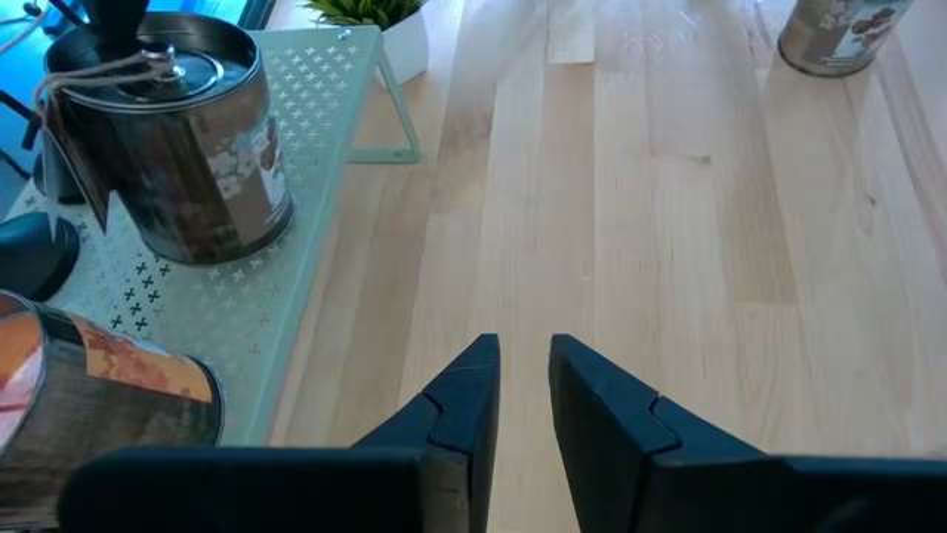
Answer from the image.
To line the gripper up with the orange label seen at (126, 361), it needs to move 5.7 inches to the left.
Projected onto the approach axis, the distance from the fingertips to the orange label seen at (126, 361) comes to 2.4 inches.
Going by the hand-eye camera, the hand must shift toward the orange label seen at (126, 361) down.
